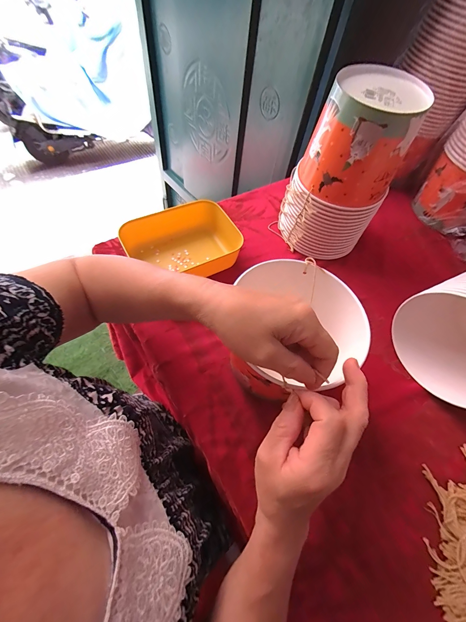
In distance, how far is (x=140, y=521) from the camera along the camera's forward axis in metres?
0.222

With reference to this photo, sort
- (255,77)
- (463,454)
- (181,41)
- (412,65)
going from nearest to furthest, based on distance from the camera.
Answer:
(463,454) → (412,65) → (255,77) → (181,41)

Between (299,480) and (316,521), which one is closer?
(299,480)

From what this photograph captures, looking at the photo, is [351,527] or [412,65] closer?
[351,527]

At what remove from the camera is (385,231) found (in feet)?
1.952

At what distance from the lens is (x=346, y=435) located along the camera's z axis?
0.211 m

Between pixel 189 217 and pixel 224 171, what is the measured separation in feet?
1.684

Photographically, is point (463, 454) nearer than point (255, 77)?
Yes

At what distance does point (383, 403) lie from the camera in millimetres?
394

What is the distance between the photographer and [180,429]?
49.0 cm

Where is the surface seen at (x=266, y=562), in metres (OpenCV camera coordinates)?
(0.028, 0.214, 0.228)

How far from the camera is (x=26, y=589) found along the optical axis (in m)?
0.147

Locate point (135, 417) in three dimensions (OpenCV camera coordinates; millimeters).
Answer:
(-103, 113, 283)

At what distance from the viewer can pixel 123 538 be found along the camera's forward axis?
195 millimetres

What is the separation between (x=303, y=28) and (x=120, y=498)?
797 millimetres

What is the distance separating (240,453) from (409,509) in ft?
0.714

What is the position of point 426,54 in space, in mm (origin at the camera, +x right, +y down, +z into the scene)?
(354, -469, 488)

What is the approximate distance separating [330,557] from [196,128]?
3.744ft

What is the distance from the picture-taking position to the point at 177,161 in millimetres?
1194

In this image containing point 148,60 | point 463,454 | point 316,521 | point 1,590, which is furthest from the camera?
point 148,60

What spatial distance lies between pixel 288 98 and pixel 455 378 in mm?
654

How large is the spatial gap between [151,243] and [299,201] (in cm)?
28.1

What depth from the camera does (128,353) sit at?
0.602 metres
